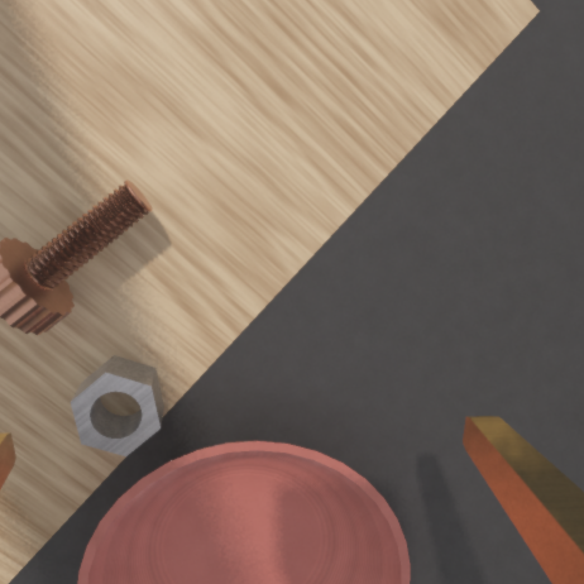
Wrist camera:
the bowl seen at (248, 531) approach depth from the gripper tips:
0.04 m
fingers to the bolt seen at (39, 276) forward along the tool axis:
0.04 m
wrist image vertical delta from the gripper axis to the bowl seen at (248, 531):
Down by 0.08 m
